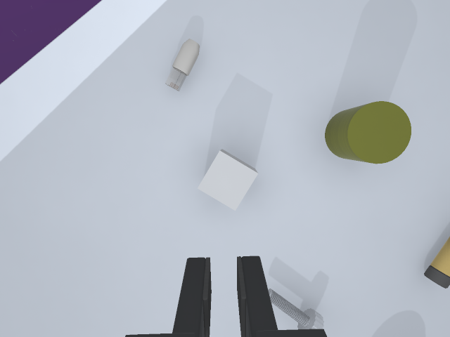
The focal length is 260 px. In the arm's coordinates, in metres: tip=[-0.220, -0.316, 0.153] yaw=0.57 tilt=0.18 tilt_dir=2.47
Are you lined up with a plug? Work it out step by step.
Plug: pixel (183, 64)
Going straight down, the gripper lands at: (230, 200)
Offset right in the image ≈ -0.036 m
Offset up in the image ≈ 0.116 m
Image right, in the arm's axes = (cos(yaw), sin(yaw)) = (cos(0.57), sin(0.57)) = (0.842, 0.540)
Image up, in the arm's axes = (-sin(yaw), cos(yaw)) = (-0.540, 0.842)
Move = offset right · image right + offset up · image up = -0.036 · (0.842, 0.540) + 0.116 · (-0.540, 0.842) = (-0.093, 0.078) m
Goal = tip + move = (-0.220, -0.316) + (-0.093, 0.078) = (-0.313, -0.238) m
Distance to move = √((-0.093)² + 0.078²) = 0.121 m
Lined up (within 0.02 m)? 0.121 ≥ 0.02, so no
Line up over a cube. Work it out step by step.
Cube: pixel (228, 179)
Going straight down, the gripper lands at: (230, 200)
Offset right in the image ≈ -0.001 m
Offset up in the image ≈ 0.024 m
Image right, in the arm's axes = (cos(yaw), sin(yaw)) = (cos(0.57), sin(0.57)) = (0.842, 0.540)
Image up, in the arm's axes = (-sin(yaw), cos(yaw)) = (-0.540, 0.842)
Move = offset right · image right + offset up · image up = -0.001 · (0.842, 0.540) + 0.024 · (-0.540, 0.842) = (-0.014, 0.020) m
Goal = tip + move = (-0.220, -0.316) + (-0.014, 0.020) = (-0.234, -0.296) m
Distance to move = √((-0.014)² + 0.020²) = 0.024 m
Lined up to begin with (within 0.02 m)? 0.024 ≥ 0.02, so no
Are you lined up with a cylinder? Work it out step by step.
Cylinder: pixel (369, 133)
Going straight down, the gripper lands at: (230, 200)
Offset right in the image ≈ 0.097 m
Offset up in the image ≈ 0.058 m
Image right, in the arm's axes = (cos(yaw), sin(yaw)) = (cos(0.57), sin(0.57)) = (0.842, 0.540)
Image up, in the arm's axes = (-sin(yaw), cos(yaw)) = (-0.540, 0.842)
Move = offset right · image right + offset up · image up = 0.097 · (0.842, 0.540) + 0.058 · (-0.540, 0.842) = (0.050, 0.101) m
Goal = tip + move = (-0.220, -0.316) + (0.050, 0.101) = (-0.170, -0.215) m
Distance to move = √(0.050² + 0.101²) = 0.113 m
Lined up (within 0.02 m)? 0.113 ≥ 0.02, so no
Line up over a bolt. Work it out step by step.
Bolt: pixel (304, 319)
Going straight down, the gripper lands at: (230, 200)
Offset right in the image ≈ 0.063 m
Offset up in the image ≈ -0.102 m
Image right, in the arm's axes = (cos(yaw), sin(yaw)) = (cos(0.57), sin(0.57)) = (0.842, 0.540)
Image up, in the arm's axes = (-sin(yaw), cos(yaw)) = (-0.540, 0.842)
Move = offset right · image right + offset up · image up = 0.063 · (0.842, 0.540) + (-0.102) · (-0.540, 0.842) = (0.108, -0.052) m
Goal = tip + move = (-0.220, -0.316) + (0.108, -0.052) = (-0.112, -0.368) m
Distance to move = √(0.108² + (-0.052)²) = 0.120 m
Lined up to begin with (within 0.02 m)? 0.120 ≥ 0.02, so no
